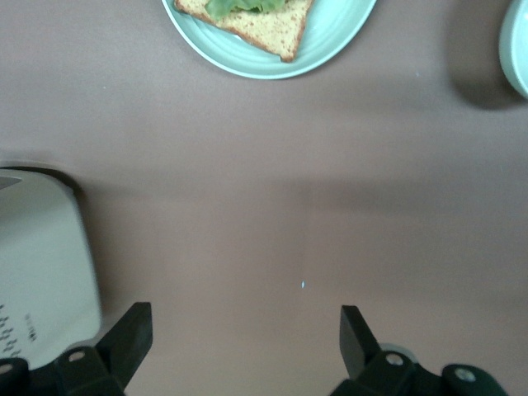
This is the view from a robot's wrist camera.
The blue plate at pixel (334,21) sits 266 mm from the gripper's fingertips.
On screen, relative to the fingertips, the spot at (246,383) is lower.
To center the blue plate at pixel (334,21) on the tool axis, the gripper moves 71 mm right and 214 mm up.
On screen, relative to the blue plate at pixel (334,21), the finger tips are lower.
